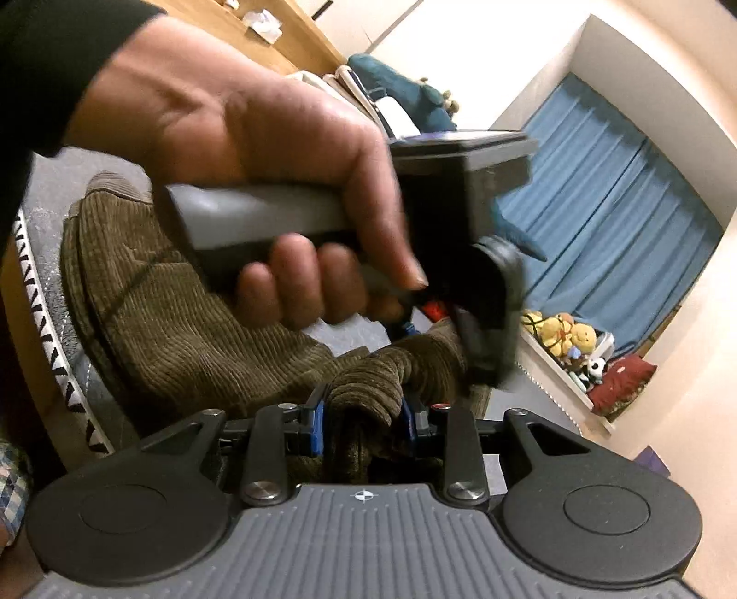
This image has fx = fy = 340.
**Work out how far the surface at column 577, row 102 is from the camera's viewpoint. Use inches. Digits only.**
71.7

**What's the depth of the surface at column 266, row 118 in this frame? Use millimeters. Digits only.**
106

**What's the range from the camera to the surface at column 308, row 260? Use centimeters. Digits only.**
12.4

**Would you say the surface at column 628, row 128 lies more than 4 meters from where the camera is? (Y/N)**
N

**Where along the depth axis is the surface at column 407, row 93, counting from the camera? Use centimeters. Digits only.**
121.9

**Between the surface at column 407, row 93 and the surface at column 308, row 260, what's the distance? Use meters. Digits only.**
1.417

